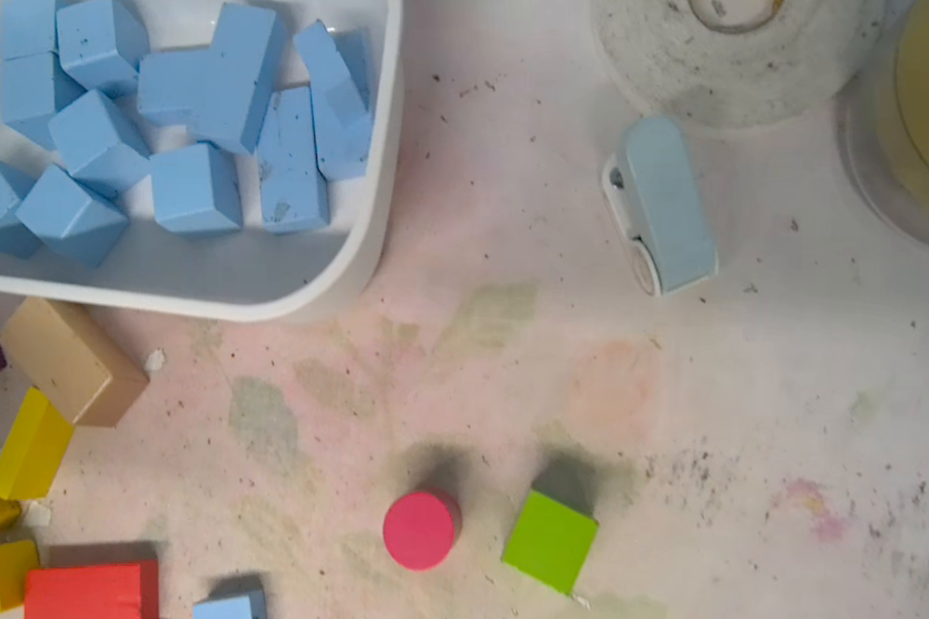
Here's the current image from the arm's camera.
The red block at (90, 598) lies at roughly 29.1 centimeters from the camera.
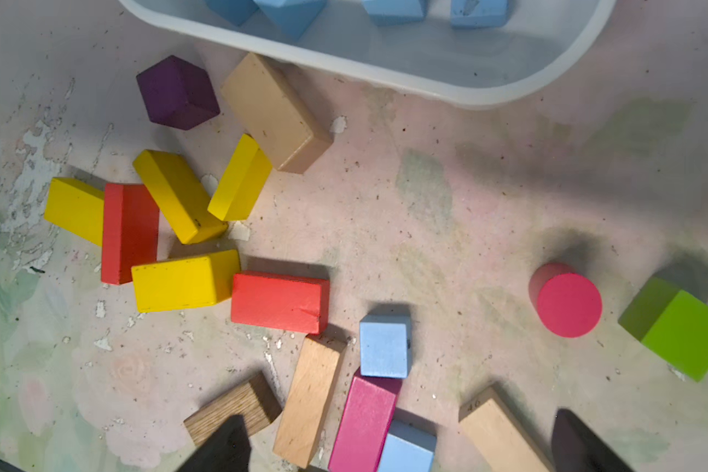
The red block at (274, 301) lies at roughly 22.6 centimeters from the camera.
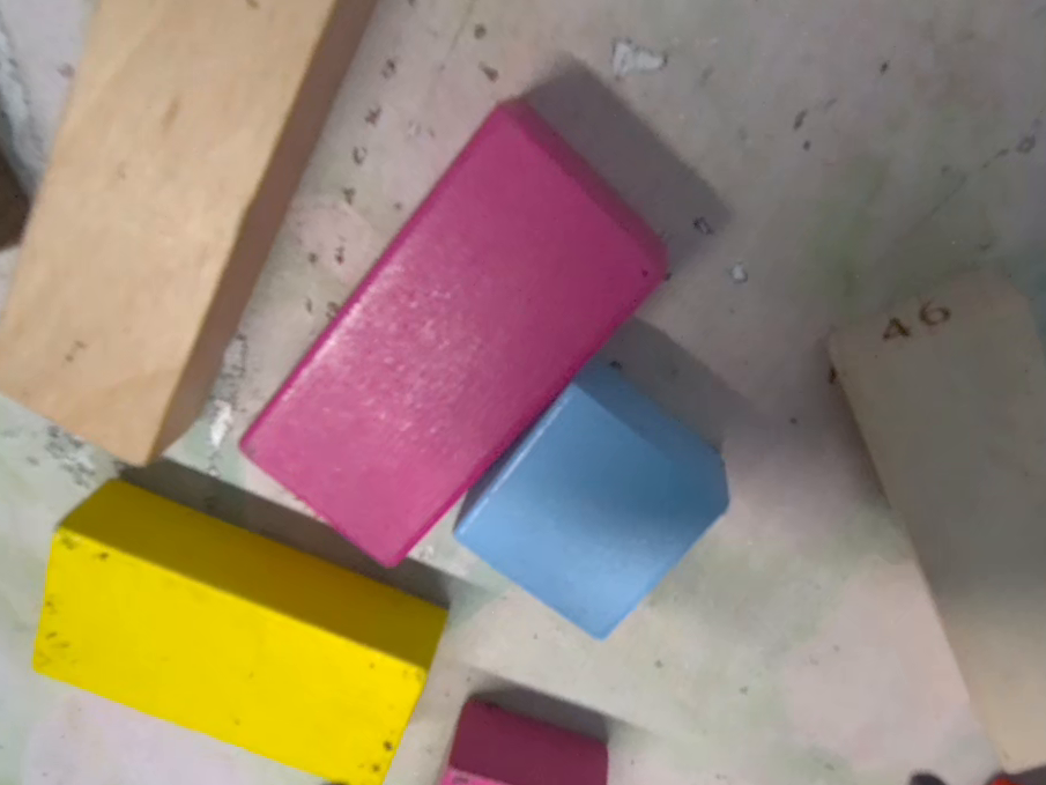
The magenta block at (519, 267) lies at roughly 9.8 centimeters from the camera.
